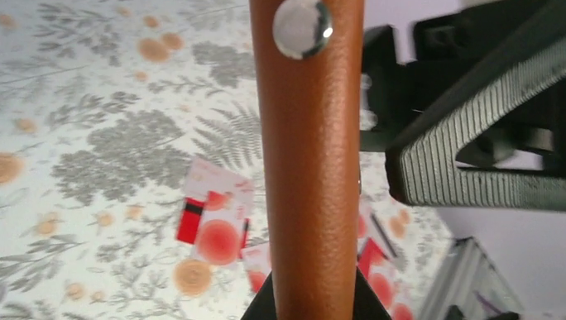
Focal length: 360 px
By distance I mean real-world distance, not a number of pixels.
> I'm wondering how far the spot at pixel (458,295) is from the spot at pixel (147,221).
22.0 inches.
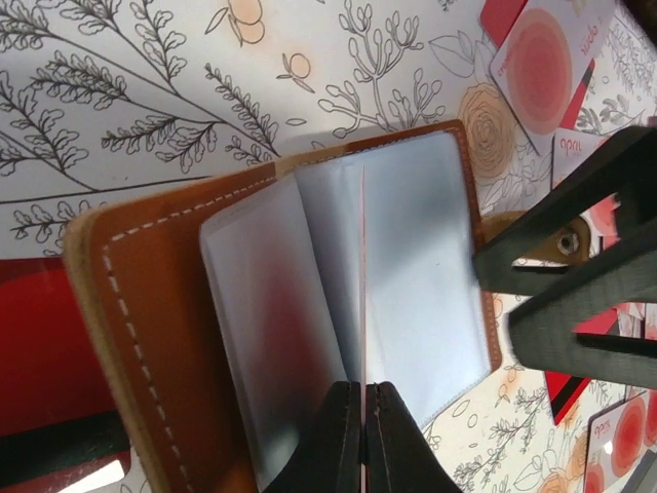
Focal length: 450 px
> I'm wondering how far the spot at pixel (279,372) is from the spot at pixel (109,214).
1.9 inches.
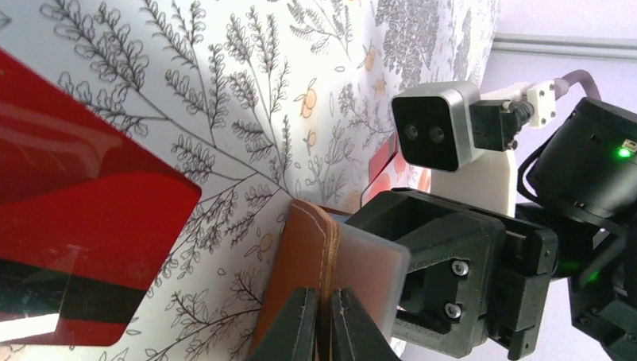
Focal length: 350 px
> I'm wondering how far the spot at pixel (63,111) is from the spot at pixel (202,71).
1.6 inches.
